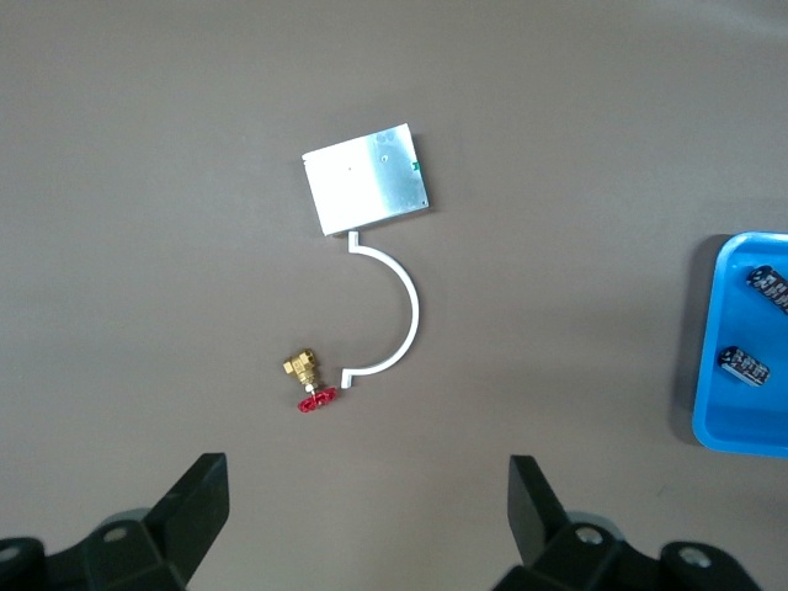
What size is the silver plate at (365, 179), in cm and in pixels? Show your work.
Real span ~ 13.1 cm
Edges: (312, 196), (419, 165)
Apparent span = sqrt((419 - 312)**2 + (196 - 165)**2) = 111 px
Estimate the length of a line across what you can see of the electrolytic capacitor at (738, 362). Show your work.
Real span ~ 5.8 cm
Edges: (722, 352), (764, 379)
Apparent span = sqrt((764 - 722)**2 + (379 - 352)**2) = 50 px
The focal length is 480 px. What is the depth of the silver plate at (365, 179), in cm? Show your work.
Distance = focal length * real span / apparent span = 480 * 13.1 / 111 = 56.6 cm
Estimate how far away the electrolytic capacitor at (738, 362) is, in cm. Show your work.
Distance = focal length * real span / apparent span = 480 * 5.8 / 50 = 55.7 cm
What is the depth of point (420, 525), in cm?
64.1
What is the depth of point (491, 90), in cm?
57.2
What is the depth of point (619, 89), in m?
0.560
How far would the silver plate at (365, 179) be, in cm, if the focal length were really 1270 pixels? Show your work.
Distance = focal length * real span / apparent span = 1270 * 13.1 / 111 = 149.9 cm
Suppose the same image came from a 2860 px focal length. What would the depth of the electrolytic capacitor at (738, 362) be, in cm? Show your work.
Distance = focal length * real span / apparent span = 2860 * 5.8 / 50 = 331.8 cm
